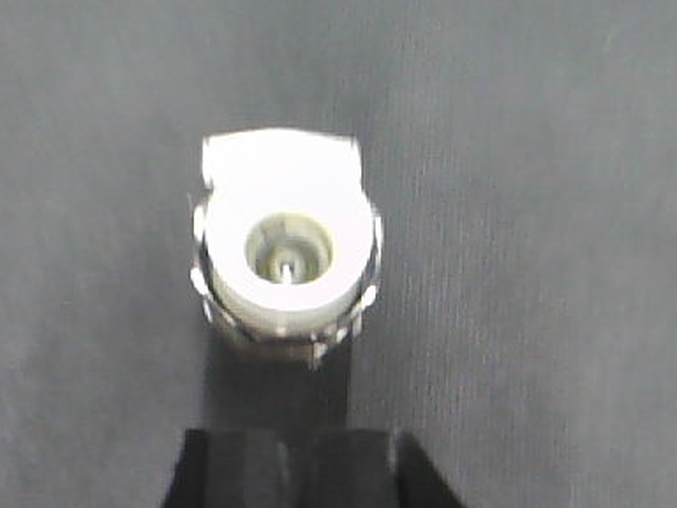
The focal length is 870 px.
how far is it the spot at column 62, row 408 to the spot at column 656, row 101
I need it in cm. Looks like 25.0 centimetres.
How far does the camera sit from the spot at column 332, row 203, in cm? I'd say 22.5 centimetres.
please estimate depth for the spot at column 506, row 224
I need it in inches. Maybe 12.7 inches.
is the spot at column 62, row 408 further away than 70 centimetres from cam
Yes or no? no
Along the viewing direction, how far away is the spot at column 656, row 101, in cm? The camera is 34.7 centimetres from the spot at column 656, row 101.
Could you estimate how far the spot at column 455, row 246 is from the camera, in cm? The camera is 31.8 centimetres from the spot at column 455, row 246.
